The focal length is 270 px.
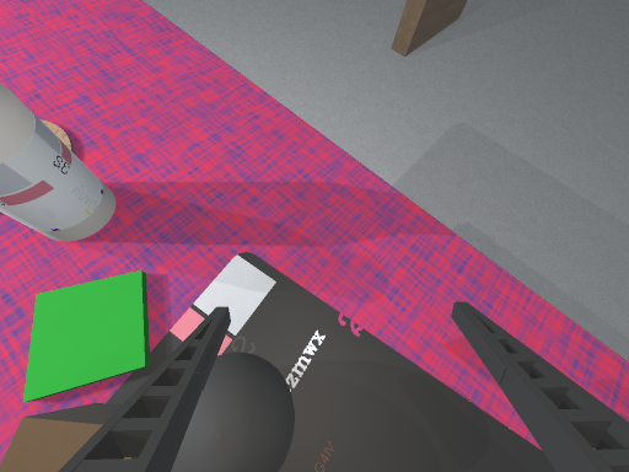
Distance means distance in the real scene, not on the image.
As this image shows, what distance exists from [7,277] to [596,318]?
67.31 inches

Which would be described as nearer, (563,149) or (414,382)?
(414,382)

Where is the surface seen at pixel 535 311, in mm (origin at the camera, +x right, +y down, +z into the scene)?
(154, 53, 188)

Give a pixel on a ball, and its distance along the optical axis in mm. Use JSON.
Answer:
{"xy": [240, 419], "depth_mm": 100}

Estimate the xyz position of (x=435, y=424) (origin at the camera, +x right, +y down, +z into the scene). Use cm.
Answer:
(6.9, 10.7, 15.3)

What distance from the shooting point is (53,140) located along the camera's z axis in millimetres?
143

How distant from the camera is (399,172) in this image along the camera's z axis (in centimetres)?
137.9

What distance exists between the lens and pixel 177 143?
223mm

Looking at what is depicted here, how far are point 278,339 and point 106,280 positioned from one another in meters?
0.111

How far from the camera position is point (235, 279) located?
0.583 feet

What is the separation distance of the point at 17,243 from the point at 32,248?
0.011 m

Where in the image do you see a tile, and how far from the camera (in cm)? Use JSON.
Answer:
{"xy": [87, 334], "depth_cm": 15.1}

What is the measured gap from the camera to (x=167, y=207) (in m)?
0.197

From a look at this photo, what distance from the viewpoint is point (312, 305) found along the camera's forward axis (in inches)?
6.90

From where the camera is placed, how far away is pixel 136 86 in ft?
0.809

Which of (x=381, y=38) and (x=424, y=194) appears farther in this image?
(x=381, y=38)

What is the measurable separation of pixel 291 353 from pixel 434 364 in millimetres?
88

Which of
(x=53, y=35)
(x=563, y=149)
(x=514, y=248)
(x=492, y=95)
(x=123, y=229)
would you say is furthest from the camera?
(x=492, y=95)

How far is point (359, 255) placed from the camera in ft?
0.637
